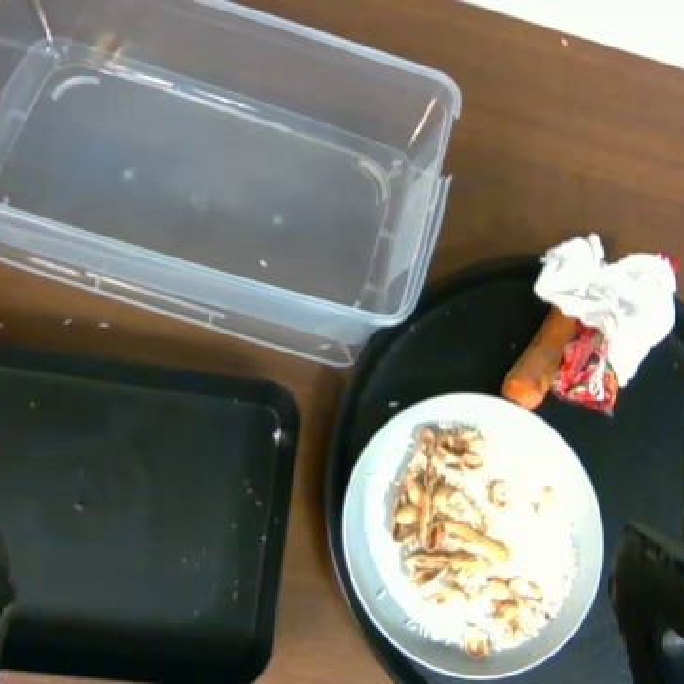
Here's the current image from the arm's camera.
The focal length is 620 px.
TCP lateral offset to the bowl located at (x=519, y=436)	right 14.8 centimeters
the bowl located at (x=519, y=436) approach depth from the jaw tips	30.4 centimeters
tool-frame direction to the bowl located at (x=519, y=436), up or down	down
